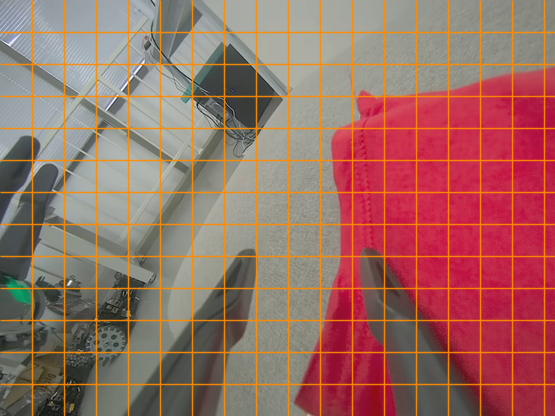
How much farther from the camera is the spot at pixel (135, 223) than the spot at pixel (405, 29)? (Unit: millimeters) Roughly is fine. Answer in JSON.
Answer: {"answer_mm": 2278}
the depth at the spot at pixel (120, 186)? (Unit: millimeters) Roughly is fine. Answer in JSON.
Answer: {"answer_mm": 2479}
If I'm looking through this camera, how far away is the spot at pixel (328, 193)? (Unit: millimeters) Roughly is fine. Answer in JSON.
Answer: {"answer_mm": 206}
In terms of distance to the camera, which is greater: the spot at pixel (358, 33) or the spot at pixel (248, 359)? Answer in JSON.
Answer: {"answer": "spot at pixel (358, 33)"}
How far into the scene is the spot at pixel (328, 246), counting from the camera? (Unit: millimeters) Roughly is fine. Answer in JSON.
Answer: {"answer_mm": 175}
